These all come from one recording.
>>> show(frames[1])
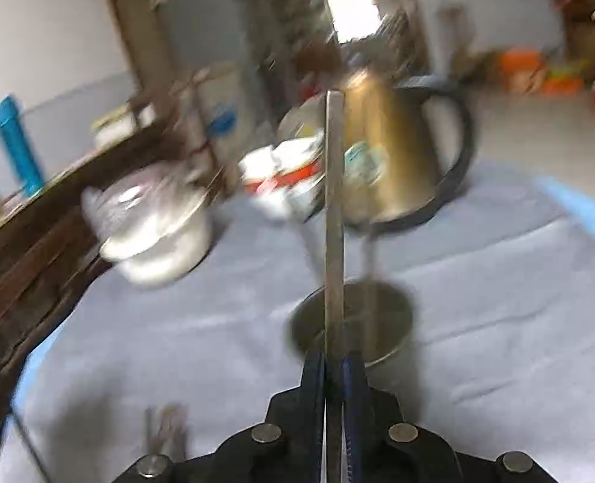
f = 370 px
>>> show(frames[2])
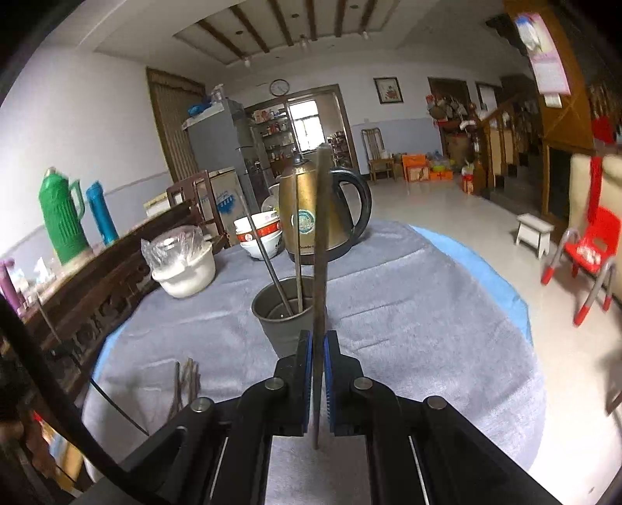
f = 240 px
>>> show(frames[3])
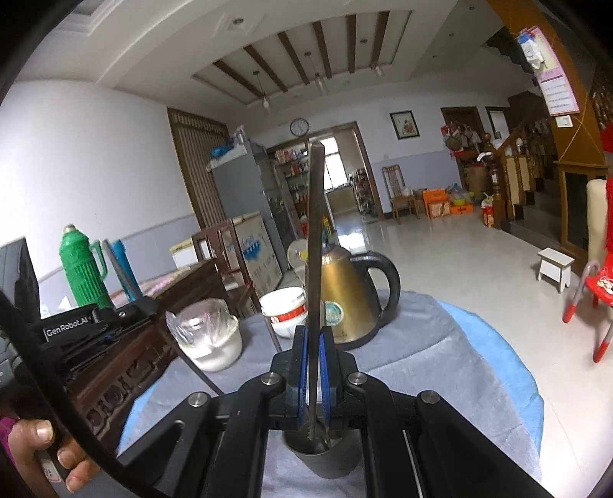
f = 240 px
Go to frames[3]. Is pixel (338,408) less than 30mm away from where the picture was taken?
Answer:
No.
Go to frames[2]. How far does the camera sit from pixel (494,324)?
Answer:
About 242mm.
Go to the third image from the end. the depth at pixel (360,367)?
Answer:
About 107mm.
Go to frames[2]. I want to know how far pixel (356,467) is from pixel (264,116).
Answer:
About 4986mm.
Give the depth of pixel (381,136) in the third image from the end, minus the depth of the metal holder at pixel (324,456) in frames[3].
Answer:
214mm.
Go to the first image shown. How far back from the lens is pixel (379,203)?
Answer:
About 442mm.
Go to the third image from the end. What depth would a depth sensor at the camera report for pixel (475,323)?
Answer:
About 313mm.
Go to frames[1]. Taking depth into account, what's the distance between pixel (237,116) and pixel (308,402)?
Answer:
About 2435mm.
